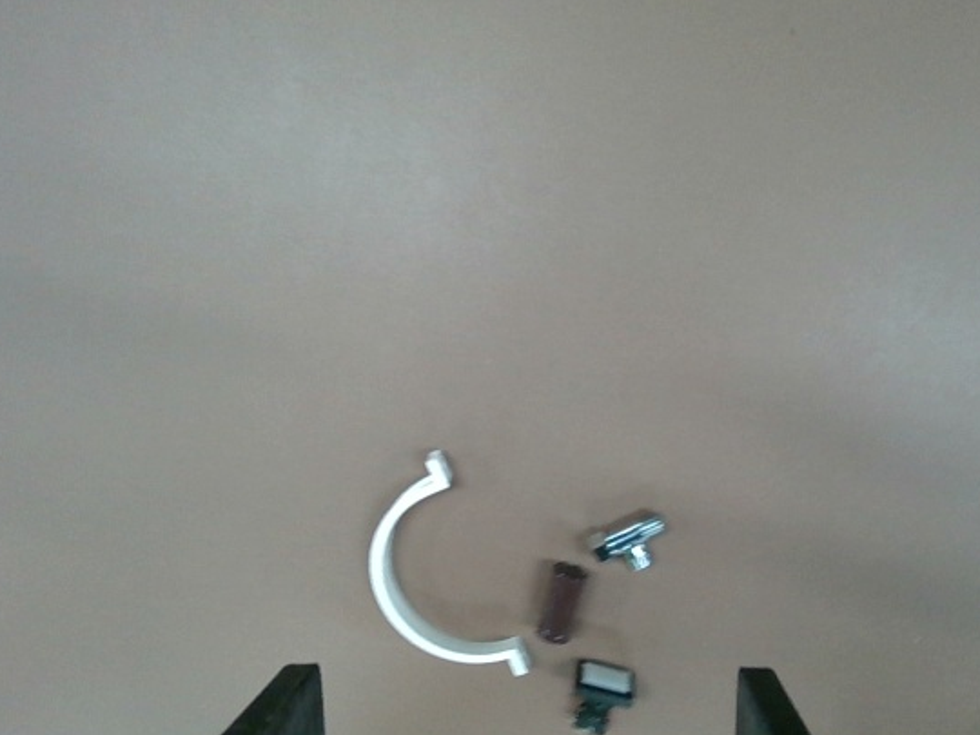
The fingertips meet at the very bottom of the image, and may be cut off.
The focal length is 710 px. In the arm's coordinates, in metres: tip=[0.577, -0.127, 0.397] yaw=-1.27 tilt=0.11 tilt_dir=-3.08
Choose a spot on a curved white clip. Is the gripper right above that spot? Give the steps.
Curved white clip: at (456, 650)
Spot straight below the gripper: (573, 422)
Offset right in the picture ~ -0.102 m
Offset up in the picture ~ -0.189 m
Picture right, in the arm's axes = (cos(yaw), sin(yaw)) = (cos(-1.27), sin(-1.27)) = (0.296, -0.955)
Picture up, in the arm's axes = (-sin(yaw), cos(yaw)) = (0.955, 0.296)
Move = offset right * picture right + offset up * picture up = -0.102 * (0.296, -0.955) + (-0.189) * (0.955, 0.296) = (-0.211, 0.041) m
Goal = tip + move = (0.577, -0.127) + (-0.211, 0.041) = (0.366, -0.086) m
Distance to move = sqrt((-0.211)**2 + 0.041**2) = 0.215 m
Lined up (within 0.02 m)? 0.215 >= 0.02, so no
